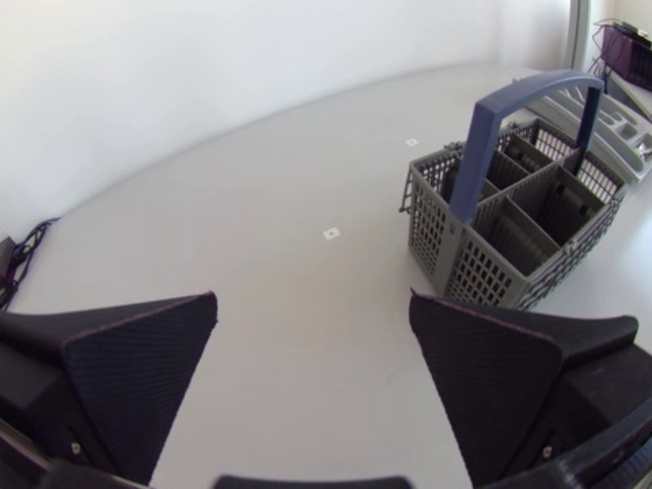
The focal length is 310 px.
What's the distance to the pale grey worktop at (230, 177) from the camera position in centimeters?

I'd estimate 49.5cm.

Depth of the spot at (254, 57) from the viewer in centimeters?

Somewhere near 52.8cm.

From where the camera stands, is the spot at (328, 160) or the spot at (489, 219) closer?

The spot at (489, 219), by the look of it.

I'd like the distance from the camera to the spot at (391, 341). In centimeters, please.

About 28.4cm.

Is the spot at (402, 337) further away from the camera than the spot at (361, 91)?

no

